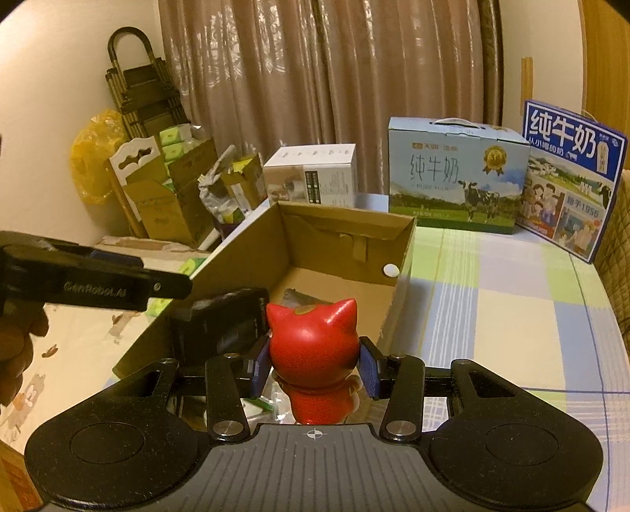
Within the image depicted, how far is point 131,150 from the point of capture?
1.15 m

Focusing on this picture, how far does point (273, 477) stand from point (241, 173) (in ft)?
3.68

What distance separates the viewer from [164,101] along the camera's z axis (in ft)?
4.83

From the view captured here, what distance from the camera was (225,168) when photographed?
3.714 feet

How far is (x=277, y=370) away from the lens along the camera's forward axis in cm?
12.1

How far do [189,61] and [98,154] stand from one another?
33.32 inches

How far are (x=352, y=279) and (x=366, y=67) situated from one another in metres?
1.21

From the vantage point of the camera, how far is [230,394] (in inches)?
2.80

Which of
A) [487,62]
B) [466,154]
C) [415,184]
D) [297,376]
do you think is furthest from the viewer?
[487,62]

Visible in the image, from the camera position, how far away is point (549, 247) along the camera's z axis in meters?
0.47

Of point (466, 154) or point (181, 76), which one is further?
point (181, 76)

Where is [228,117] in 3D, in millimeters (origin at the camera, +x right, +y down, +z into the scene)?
(-520, -922, 1524)

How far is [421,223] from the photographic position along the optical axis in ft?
1.84

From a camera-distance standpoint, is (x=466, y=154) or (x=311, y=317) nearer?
(x=311, y=317)

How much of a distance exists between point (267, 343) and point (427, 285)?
377 mm

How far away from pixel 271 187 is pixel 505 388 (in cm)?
57.8

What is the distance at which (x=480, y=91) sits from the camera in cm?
96.5

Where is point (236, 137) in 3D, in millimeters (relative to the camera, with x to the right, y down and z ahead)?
(-479, -819, 1599)

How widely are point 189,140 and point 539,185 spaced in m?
1.40

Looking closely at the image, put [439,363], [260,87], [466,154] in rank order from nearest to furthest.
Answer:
[439,363]
[466,154]
[260,87]

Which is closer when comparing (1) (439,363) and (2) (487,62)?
(1) (439,363)

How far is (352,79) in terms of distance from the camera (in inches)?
47.55

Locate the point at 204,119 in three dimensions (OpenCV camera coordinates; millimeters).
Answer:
(-706, -974, 1597)
